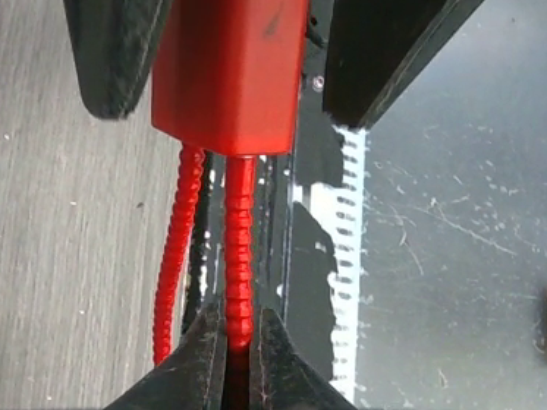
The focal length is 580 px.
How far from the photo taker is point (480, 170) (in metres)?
0.518

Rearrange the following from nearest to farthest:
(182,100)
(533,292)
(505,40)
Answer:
(182,100) < (533,292) < (505,40)

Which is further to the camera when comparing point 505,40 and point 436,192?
point 505,40

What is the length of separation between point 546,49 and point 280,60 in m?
0.616

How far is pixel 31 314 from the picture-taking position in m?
0.266

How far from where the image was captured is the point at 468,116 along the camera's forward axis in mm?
520

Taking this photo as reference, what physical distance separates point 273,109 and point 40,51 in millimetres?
231

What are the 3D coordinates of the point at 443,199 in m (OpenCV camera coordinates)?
(0.138, -0.003, 0.479)

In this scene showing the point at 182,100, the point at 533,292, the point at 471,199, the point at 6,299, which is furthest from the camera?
the point at 533,292

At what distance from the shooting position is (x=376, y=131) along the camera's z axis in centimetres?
44.0

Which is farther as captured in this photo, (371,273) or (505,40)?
(505,40)

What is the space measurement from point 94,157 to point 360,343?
217 mm

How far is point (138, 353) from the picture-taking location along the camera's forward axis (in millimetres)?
297

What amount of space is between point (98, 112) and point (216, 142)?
0.021 m

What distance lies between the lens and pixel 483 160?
0.524 m

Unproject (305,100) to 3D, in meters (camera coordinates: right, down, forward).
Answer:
(0.021, -0.070, 0.398)

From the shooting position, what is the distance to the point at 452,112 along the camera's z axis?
50.6cm

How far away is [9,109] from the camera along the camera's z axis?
0.909 ft

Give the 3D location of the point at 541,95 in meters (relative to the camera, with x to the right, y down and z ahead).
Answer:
(0.273, -0.110, 0.609)

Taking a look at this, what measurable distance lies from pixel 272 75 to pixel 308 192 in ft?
0.943

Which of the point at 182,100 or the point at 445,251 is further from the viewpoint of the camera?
the point at 445,251

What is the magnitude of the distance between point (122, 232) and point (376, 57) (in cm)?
21.0

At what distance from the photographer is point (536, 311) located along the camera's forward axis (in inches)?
21.29
